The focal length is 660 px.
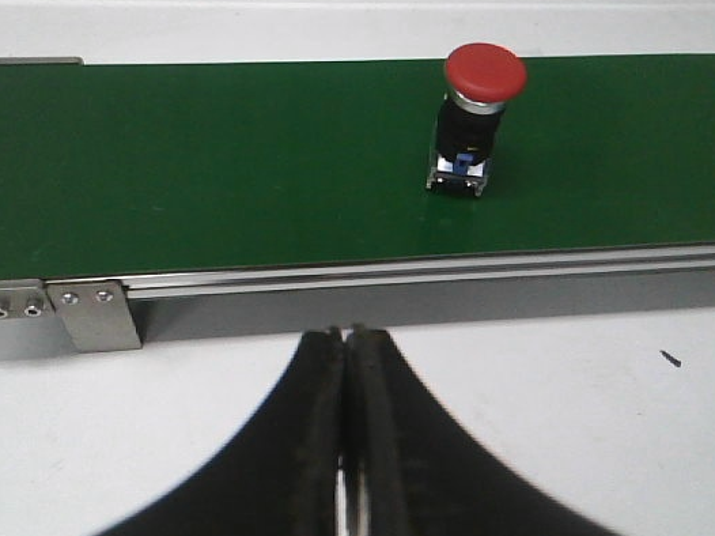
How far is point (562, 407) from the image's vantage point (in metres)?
0.37

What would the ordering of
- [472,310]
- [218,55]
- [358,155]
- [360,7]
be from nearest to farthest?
1. [358,155]
2. [472,310]
3. [218,55]
4. [360,7]

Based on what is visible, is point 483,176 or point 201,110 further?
point 201,110

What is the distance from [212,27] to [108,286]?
0.935 ft

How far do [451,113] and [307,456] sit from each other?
255 mm

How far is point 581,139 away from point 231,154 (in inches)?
7.87

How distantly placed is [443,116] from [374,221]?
63 mm

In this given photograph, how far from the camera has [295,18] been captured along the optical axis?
532 millimetres

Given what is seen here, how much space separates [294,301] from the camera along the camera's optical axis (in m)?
0.39

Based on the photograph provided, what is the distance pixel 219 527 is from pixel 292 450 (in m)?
0.02

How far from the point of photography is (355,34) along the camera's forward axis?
52.7 centimetres

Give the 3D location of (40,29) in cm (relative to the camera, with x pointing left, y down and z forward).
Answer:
(24.3, -18.3, 49.8)

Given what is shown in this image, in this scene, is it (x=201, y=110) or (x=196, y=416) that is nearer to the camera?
(x=196, y=416)

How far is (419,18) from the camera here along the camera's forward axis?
21.47 inches

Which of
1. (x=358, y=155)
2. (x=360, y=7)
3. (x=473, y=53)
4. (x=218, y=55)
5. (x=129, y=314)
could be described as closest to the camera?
(x=473, y=53)

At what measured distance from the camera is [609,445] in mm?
361

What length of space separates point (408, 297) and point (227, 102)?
15.6 cm

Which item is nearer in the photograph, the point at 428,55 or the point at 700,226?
the point at 700,226

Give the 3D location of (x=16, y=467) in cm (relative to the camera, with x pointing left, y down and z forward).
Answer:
(16.5, 9.6, 33.0)

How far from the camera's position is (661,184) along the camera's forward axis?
371 millimetres

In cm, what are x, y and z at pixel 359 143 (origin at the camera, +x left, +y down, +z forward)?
(-0.1, -7.0, 36.9)

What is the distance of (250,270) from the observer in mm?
321

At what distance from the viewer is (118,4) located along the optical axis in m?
0.52
